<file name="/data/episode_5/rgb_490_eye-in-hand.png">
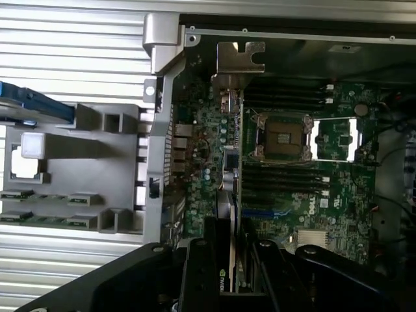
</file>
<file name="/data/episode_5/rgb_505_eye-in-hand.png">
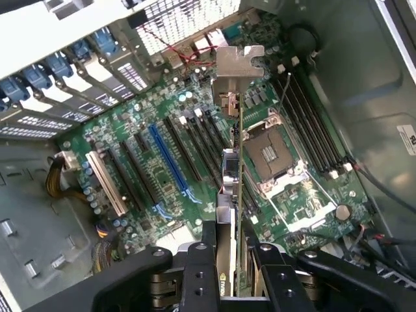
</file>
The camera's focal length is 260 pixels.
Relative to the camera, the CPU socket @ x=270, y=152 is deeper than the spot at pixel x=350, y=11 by 12.0cm.
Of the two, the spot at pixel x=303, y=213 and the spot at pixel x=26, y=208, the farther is the spot at pixel x=303, y=213.
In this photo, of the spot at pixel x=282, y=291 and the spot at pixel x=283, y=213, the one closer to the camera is the spot at pixel x=282, y=291.
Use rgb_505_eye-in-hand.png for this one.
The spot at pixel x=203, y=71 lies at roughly 31.7cm from the camera.
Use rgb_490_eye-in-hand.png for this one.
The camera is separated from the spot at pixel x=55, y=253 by 42.2cm.
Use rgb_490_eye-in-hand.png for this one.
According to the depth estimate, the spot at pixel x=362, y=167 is 38.2cm from the camera.
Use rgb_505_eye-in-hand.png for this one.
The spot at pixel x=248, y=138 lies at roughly 32.4cm from the camera.
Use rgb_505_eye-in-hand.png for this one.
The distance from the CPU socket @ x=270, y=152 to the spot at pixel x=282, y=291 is 26.2cm.
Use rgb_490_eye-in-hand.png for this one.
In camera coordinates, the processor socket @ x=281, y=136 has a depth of 38.5cm.
